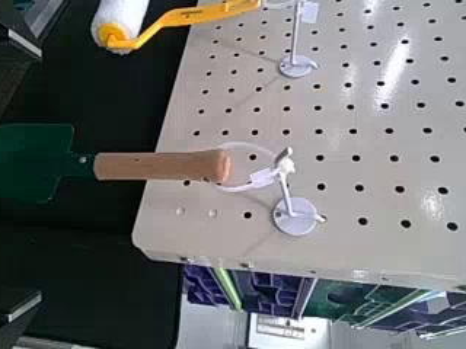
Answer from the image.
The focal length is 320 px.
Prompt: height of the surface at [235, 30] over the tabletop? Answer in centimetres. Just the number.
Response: 0.0

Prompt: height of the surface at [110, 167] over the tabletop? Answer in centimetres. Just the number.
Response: 8.9

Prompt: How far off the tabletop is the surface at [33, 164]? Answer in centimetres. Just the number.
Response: 8.6

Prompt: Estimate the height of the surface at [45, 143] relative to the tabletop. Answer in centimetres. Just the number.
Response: 8.8

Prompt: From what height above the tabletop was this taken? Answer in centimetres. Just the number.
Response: 24.1

